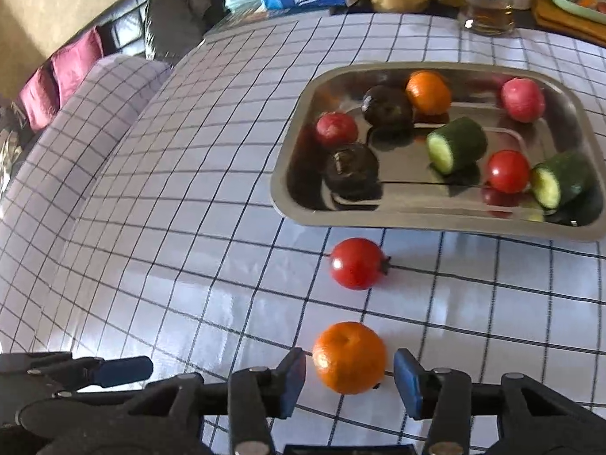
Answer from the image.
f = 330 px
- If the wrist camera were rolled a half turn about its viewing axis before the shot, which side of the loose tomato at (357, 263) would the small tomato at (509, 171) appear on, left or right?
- Left
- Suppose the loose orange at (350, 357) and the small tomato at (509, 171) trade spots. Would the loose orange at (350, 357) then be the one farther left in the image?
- No
